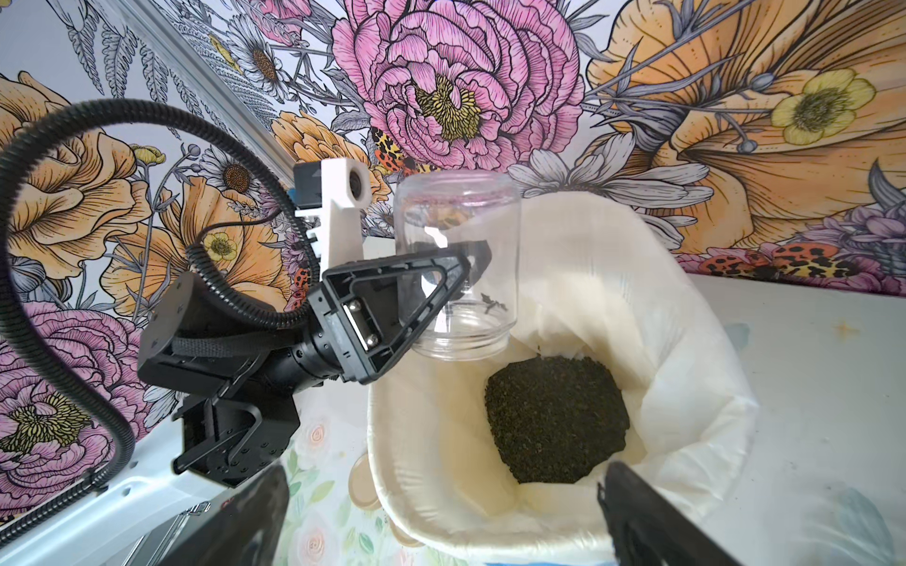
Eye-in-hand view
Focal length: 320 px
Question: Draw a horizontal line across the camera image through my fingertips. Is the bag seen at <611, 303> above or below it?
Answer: The bag seen at <611, 303> appears above the fingertips in the camera image.

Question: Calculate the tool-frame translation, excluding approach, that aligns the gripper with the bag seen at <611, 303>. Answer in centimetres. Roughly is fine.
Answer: Move 18 cm right and 7 cm down.

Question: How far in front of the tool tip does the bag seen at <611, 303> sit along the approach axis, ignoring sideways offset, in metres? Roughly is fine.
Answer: Around 0.24 m forward.

